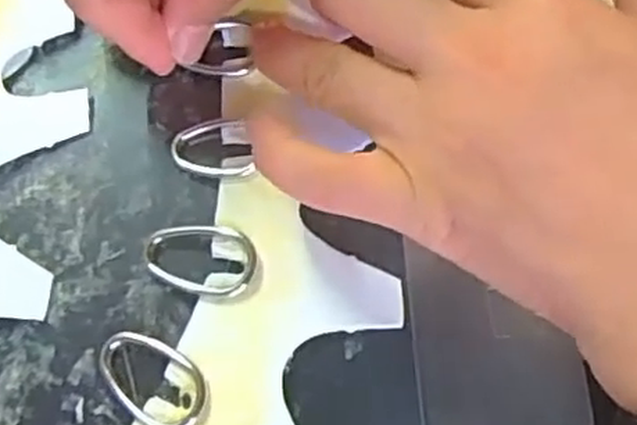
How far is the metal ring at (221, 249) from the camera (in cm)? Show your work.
Edge pixels: (145, 261), (258, 261)
Real span ≈ 3.2 cm
Span in the image = 258 − 145 = 113 px
Focal length ≈ 810 px
Distance from the camera = focal length × real span ÷ span in the image = 810 × 3.2 ÷ 113 = 22.9 cm
